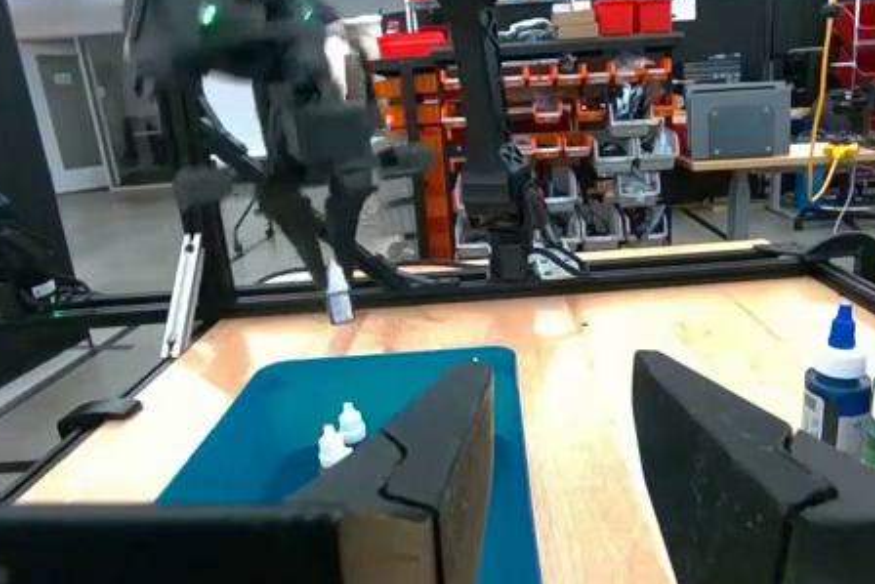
Moving straight along its axis, the tool tip reaches the level of the white cap at pixel (350, 417) after 0.282 m.
Seen from the wrist camera, the white cap at pixel (350, 417) sits off the gripper axis vertically, at 0.201 m down.
With the gripper as reference, the white cap at pixel (350, 417) sits to the left.
